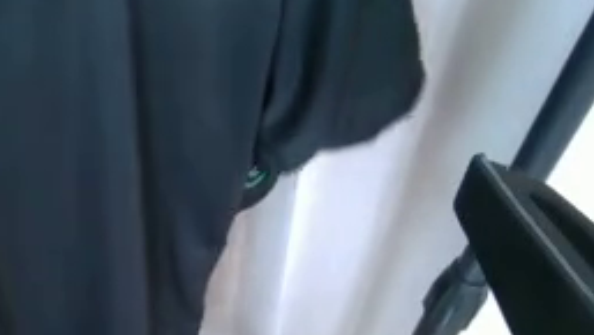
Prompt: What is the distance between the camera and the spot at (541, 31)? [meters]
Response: Maybe 0.618 m.

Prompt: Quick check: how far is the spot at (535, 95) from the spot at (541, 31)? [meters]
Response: 0.062 m

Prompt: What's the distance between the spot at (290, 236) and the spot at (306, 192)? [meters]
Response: Best guess: 0.080 m.

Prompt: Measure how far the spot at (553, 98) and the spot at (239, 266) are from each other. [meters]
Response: Approximately 0.611 m.

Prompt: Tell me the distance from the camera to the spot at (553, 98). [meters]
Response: I'd estimate 0.426 m.

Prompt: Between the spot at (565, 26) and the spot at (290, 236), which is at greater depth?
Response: The spot at (290, 236) is the farther one.

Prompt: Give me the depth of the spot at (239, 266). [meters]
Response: Maybe 0.977 m.

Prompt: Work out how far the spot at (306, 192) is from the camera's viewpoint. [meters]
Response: About 0.769 m from the camera.

